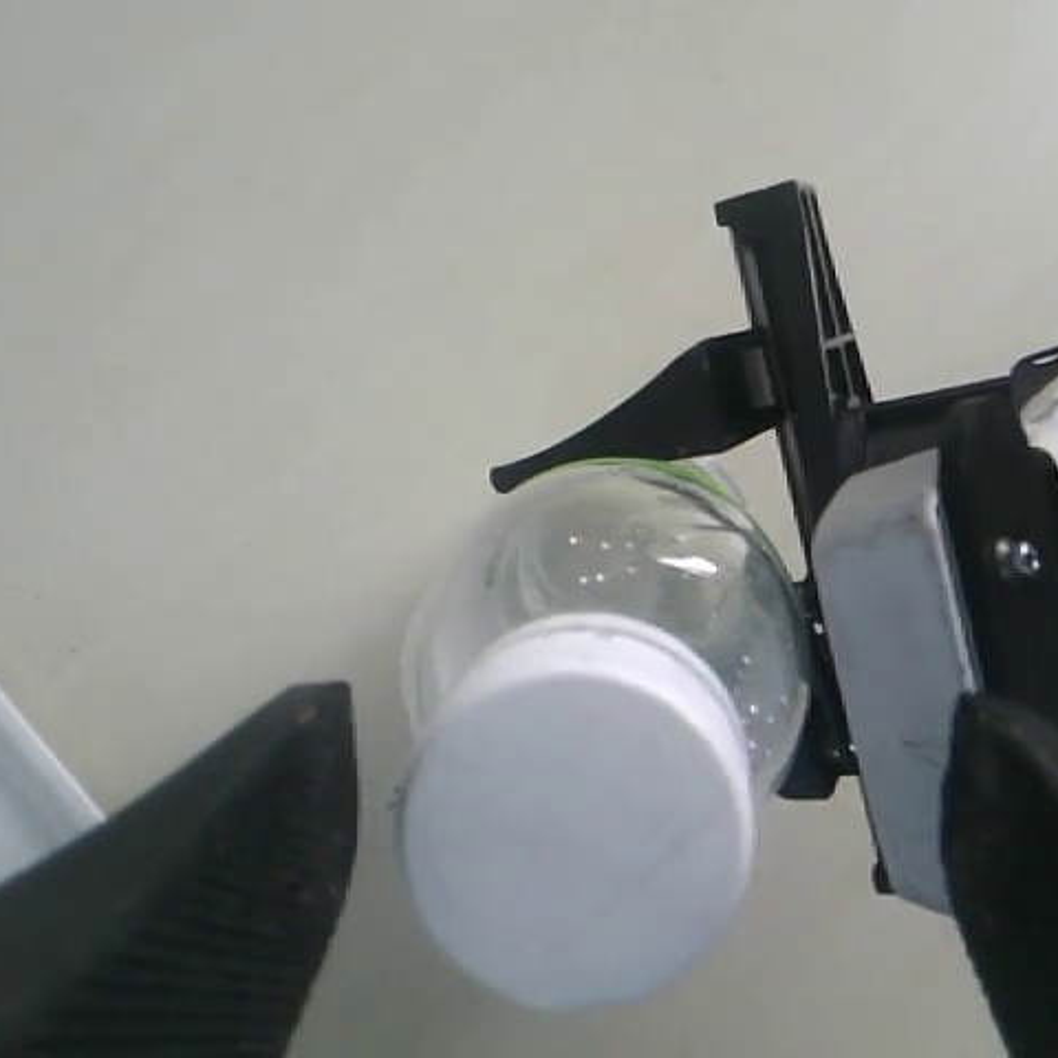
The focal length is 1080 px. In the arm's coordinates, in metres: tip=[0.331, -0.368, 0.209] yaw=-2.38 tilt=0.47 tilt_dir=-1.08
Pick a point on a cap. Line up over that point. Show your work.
Cap: pixel (576, 805)
Where the gripper would land: (661, 761)
Offset right in the picture ≈ -0.010 m
Offset up in the picture ≈ -0.004 m
Picture right, in the arm's axes = (cos(yaw), sin(yaw)) = (cos(-2.38), sin(-2.38)) = (-0.724, -0.690)
Picture up, in the arm's axes = (-sin(yaw), cos(yaw)) = (0.690, -0.724)
Move = offset right × picture right + offset up × picture up = -0.010 × (-0.724, -0.690) + (-0.004) × (0.690, -0.724) = (0.004, 0.010) m
New position = tip + move = (0.331, -0.368) + (0.004, 0.010) = (0.335, -0.358) m
Distance to move = √(0.004² + 0.010²) = 0.011 m
Lined up already (within 0.02 m)? 0.011 < 0.02, so yes
